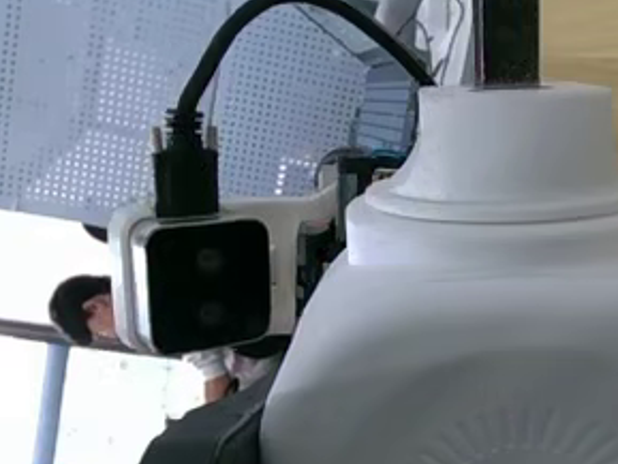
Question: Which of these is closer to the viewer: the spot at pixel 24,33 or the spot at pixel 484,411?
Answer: the spot at pixel 484,411

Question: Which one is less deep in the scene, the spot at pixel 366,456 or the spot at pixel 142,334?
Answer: the spot at pixel 366,456

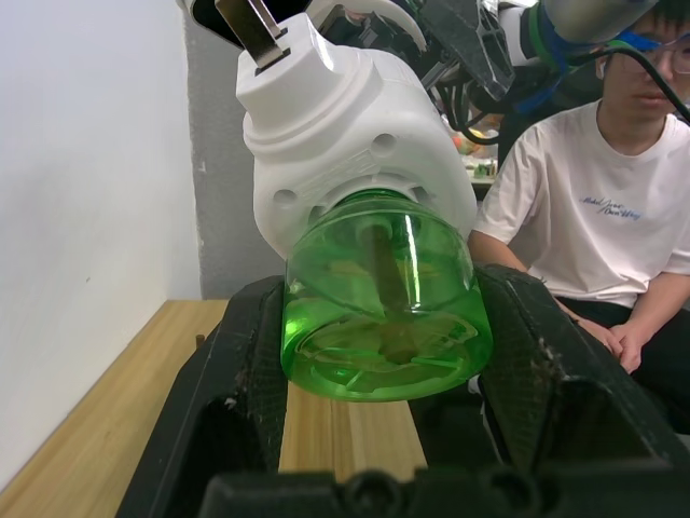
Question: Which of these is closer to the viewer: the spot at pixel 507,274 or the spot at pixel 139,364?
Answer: the spot at pixel 507,274

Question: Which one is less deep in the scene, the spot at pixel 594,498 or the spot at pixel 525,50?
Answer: the spot at pixel 594,498

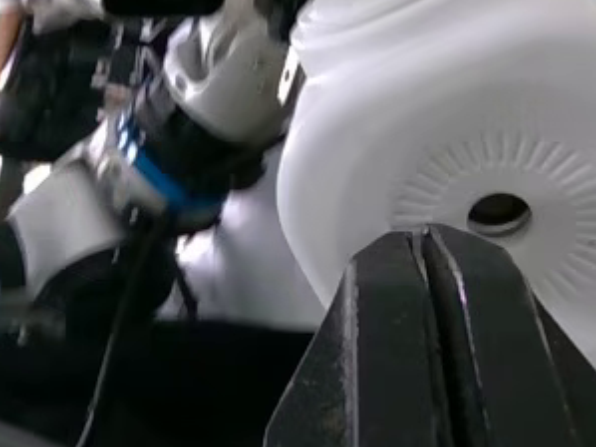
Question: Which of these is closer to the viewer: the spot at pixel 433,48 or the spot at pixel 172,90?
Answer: the spot at pixel 433,48

